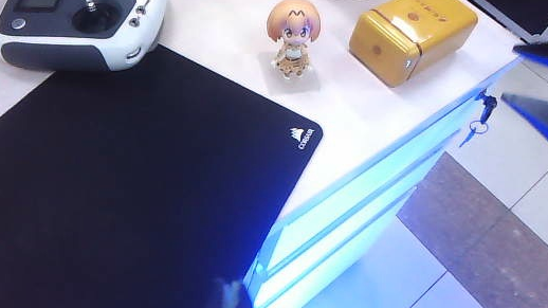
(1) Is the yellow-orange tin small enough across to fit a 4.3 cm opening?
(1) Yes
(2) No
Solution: (2)
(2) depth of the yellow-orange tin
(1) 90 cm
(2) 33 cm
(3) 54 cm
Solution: (3)
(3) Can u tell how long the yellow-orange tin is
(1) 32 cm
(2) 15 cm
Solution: (2)
